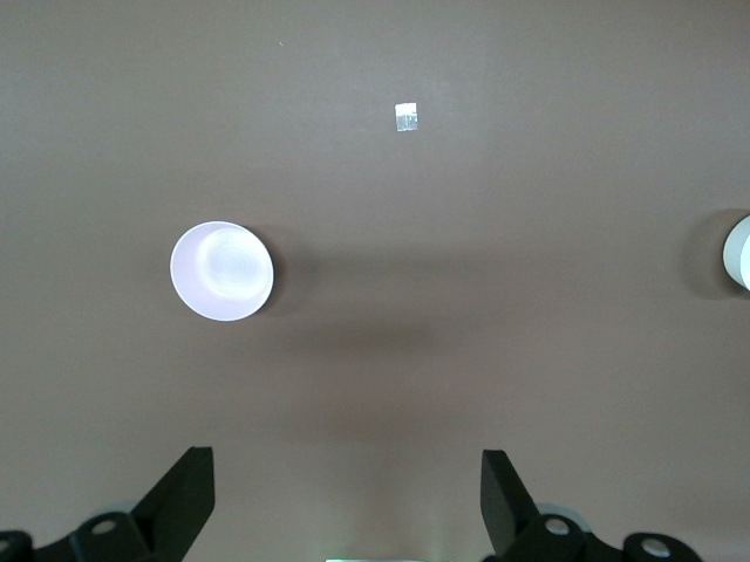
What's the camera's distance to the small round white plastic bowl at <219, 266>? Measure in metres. 0.567 m
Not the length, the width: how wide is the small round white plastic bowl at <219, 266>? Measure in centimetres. 11.9 cm
